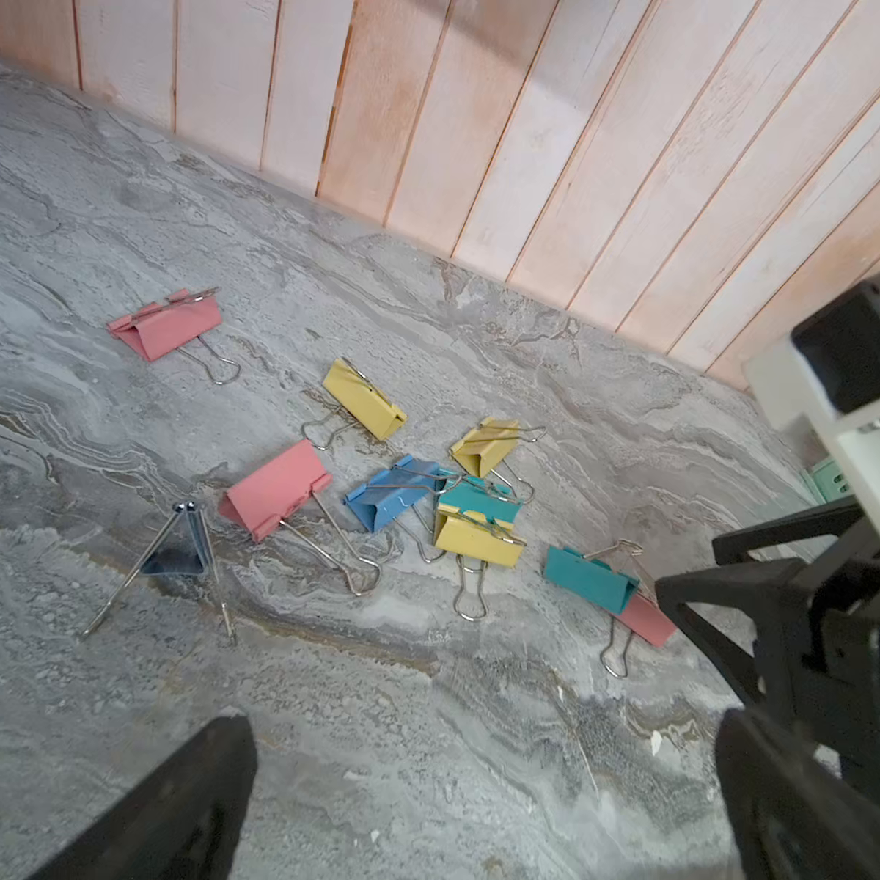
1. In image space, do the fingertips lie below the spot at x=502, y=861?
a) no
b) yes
a
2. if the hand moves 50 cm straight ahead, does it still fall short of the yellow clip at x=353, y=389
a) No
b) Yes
a
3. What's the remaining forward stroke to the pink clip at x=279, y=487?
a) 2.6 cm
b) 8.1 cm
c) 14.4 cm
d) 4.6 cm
c
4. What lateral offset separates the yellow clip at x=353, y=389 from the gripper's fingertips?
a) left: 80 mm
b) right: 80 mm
a
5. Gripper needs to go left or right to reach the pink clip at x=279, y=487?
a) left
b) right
a
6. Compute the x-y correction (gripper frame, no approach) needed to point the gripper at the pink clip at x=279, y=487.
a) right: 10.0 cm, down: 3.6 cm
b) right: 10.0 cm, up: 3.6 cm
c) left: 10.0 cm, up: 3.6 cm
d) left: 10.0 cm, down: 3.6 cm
d
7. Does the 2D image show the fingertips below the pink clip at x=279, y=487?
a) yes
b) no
a
